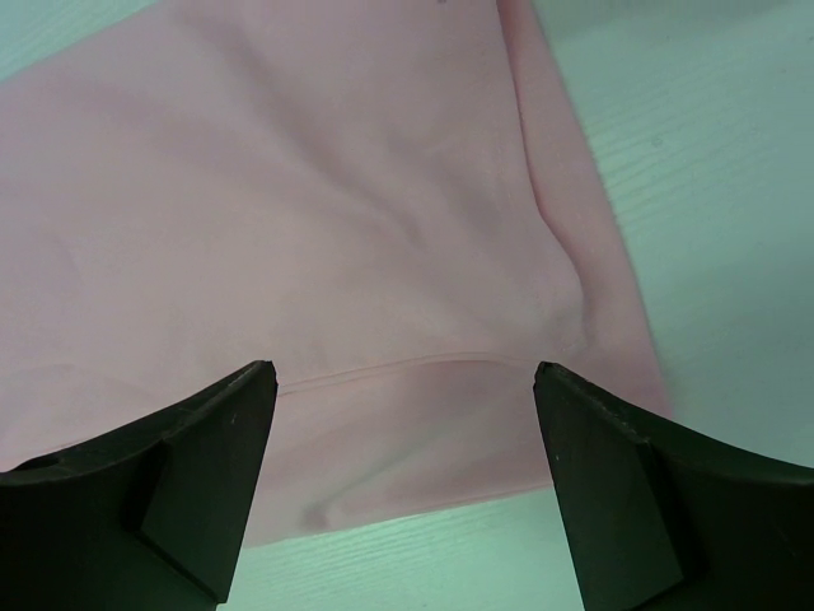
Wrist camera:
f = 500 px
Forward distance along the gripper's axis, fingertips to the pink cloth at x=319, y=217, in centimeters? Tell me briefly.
Approximately 8.9cm.

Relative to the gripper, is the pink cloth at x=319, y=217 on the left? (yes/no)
yes

